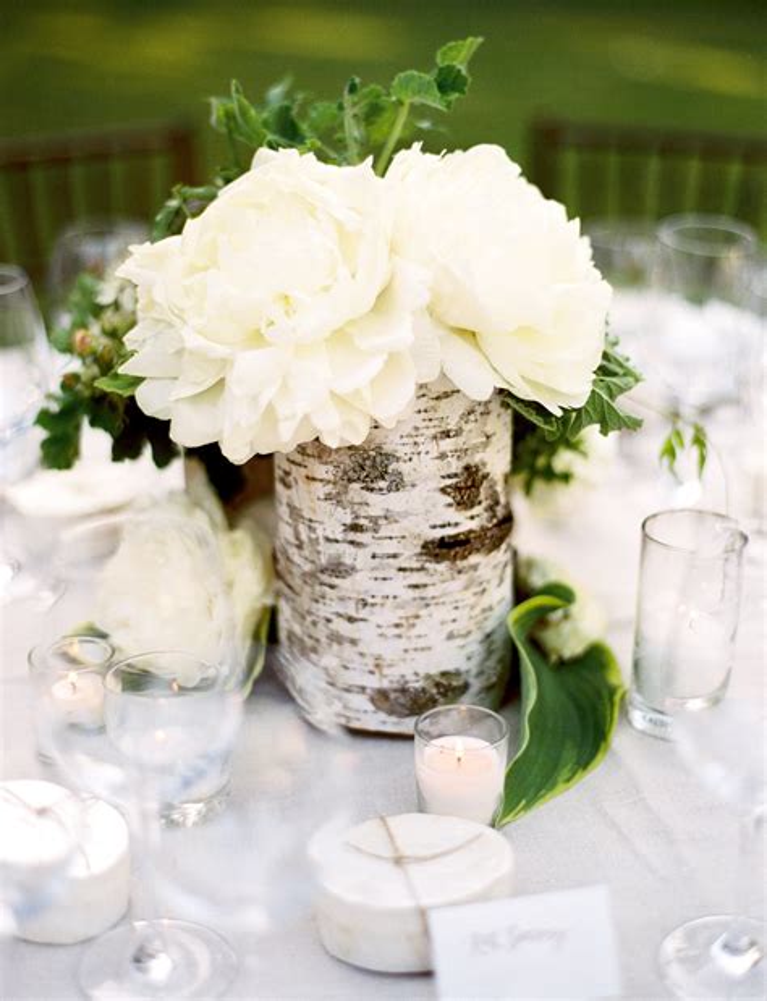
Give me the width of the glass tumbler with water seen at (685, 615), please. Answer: 6.0 cm
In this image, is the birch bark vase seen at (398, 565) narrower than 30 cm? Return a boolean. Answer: True
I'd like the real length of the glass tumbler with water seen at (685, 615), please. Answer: 13.7 cm
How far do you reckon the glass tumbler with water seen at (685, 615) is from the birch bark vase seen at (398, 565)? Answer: 18.4 cm
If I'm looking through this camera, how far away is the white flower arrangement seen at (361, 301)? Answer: 110.2 cm
